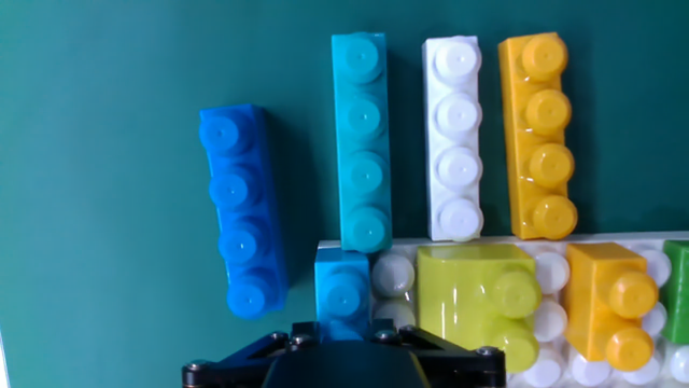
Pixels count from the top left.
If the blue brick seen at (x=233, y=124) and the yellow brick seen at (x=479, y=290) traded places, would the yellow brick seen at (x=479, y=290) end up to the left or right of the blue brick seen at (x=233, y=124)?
left
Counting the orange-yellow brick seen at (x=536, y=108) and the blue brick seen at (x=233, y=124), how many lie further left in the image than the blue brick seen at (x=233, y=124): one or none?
none
